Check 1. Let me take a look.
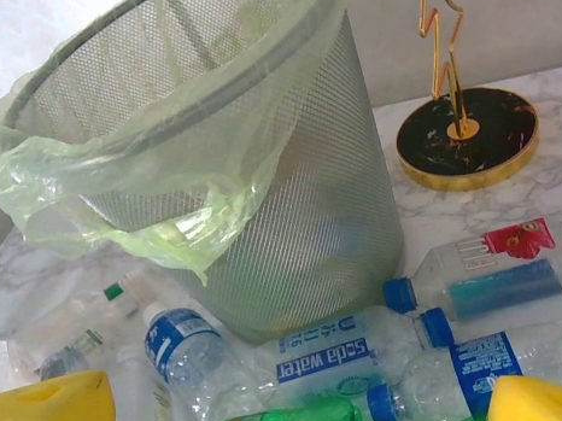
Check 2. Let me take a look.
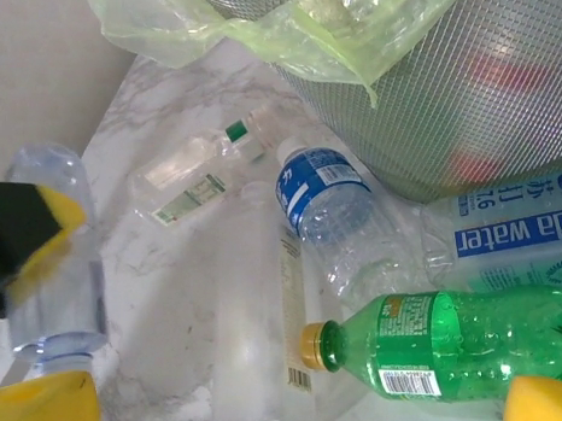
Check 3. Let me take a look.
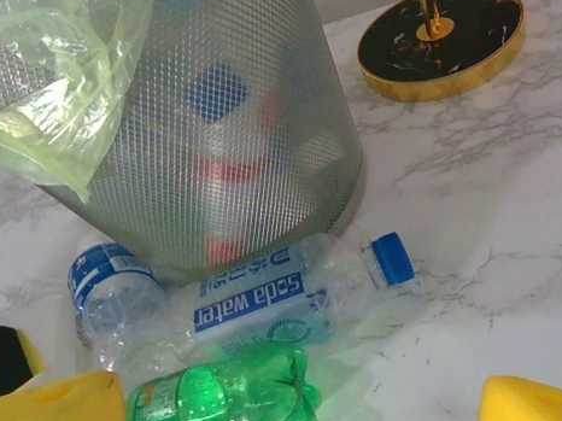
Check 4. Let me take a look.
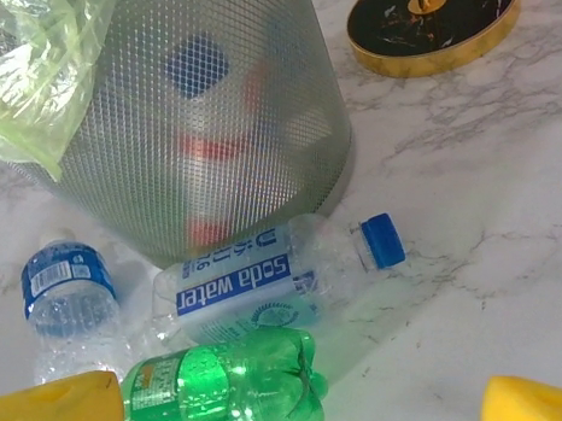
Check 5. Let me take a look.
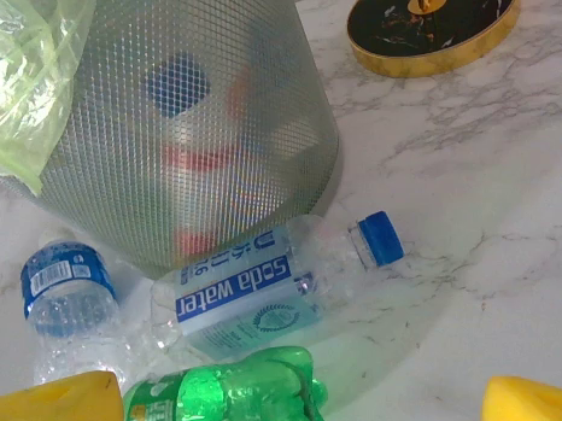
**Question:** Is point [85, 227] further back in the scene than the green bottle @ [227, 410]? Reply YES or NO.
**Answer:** YES

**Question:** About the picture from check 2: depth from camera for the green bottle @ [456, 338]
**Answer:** Approx. 239 mm

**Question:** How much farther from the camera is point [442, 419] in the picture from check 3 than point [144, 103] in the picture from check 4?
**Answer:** 38 mm

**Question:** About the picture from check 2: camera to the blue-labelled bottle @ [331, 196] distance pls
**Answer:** Approx. 329 mm

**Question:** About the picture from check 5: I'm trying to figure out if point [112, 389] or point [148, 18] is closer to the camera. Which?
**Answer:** Point [112, 389]

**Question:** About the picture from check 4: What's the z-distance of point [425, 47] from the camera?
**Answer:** Approx. 395 mm

